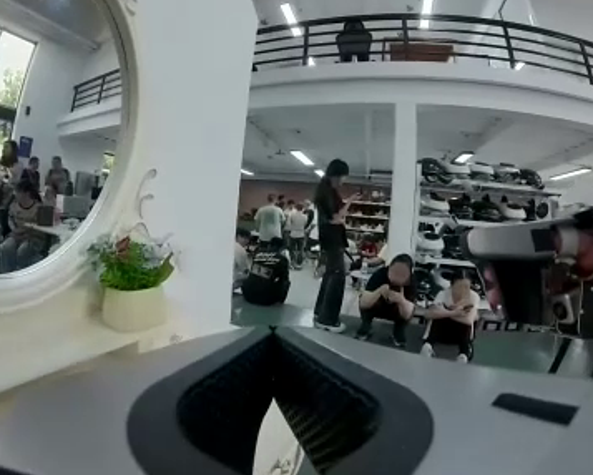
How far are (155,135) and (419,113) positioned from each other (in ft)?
9.549

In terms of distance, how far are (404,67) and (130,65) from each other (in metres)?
2.699

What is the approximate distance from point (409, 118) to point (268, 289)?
231.5 centimetres

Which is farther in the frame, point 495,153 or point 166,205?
point 495,153

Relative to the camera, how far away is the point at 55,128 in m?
0.284

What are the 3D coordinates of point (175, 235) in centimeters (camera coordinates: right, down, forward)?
(-30.9, -0.1, 59.9)

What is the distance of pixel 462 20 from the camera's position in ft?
7.220

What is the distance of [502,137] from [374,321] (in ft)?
10.227

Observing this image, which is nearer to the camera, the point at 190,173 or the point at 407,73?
the point at 190,173

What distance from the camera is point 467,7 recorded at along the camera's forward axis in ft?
9.813

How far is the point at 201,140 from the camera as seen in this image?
0.666m

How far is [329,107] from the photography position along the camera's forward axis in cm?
253.2

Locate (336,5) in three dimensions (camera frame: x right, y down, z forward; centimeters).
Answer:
(83.7, -432.7, 354.4)

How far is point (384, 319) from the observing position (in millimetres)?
2180

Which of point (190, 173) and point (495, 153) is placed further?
point (495, 153)

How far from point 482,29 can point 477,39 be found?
1.095 feet

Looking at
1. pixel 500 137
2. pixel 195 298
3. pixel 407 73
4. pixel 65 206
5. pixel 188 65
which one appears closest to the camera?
pixel 65 206

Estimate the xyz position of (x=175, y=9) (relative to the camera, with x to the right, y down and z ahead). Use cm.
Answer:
(-29.6, -55.9, 42.6)

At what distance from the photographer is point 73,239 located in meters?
0.347

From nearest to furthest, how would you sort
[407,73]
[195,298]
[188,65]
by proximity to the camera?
[188,65], [195,298], [407,73]

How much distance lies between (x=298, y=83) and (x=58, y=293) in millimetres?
2843

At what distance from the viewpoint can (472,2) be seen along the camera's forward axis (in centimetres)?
283.7

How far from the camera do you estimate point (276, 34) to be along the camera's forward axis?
277.1 cm
